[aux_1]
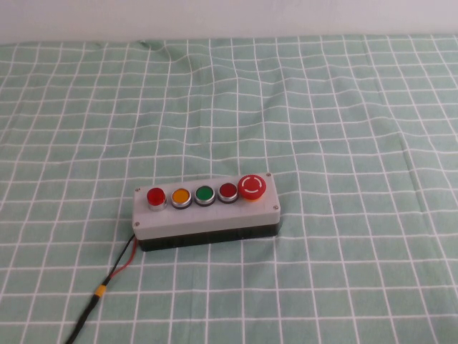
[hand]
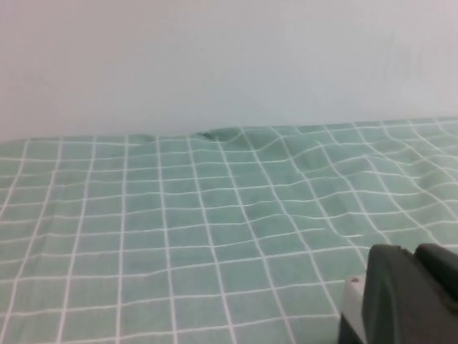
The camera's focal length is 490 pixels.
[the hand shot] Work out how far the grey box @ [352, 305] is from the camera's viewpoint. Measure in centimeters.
approximately 37.3 centimeters
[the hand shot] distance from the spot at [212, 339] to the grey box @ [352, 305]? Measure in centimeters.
approximately 12.0 centimeters
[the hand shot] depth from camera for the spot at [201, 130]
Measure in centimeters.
approximately 80.5 centimeters
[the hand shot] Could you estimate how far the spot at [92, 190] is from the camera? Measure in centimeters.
approximately 64.4 centimeters
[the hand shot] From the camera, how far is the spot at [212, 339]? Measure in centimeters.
approximately 41.2 centimeters
